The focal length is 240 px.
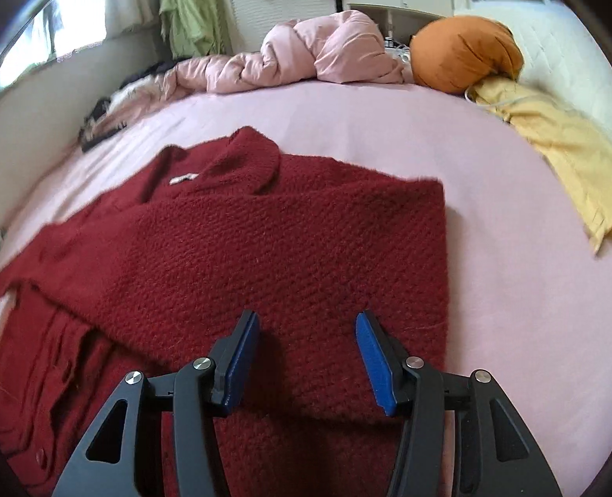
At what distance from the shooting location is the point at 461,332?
0.116 meters

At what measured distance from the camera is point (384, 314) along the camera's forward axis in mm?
118

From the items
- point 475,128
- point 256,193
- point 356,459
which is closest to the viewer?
point 356,459

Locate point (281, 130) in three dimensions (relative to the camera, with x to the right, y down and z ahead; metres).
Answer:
(-0.037, -0.179, 0.332)

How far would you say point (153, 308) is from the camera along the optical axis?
13.3 centimetres

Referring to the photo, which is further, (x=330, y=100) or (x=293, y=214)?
(x=330, y=100)

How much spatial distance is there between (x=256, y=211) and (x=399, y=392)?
5.95 inches

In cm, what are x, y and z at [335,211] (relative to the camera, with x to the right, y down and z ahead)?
(2.0, -2.5, 16.4)

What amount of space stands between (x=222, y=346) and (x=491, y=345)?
150 mm

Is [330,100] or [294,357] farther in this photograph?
[330,100]

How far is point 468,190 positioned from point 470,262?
0.098 m

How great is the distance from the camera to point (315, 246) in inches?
5.88

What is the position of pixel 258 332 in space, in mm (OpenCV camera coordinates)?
(-24, 42, 112)

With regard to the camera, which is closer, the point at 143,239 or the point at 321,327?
the point at 321,327

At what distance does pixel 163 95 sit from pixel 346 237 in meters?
1.086

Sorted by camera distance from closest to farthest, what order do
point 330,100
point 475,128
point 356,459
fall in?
point 356,459 < point 475,128 < point 330,100

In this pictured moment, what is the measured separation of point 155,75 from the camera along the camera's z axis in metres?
0.714

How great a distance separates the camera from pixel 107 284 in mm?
150

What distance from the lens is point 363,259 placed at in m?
0.138

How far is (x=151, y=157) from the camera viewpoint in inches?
14.57

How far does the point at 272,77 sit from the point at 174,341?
741 millimetres

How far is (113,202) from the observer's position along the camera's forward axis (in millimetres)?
260

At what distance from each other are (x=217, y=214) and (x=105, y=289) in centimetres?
11.9
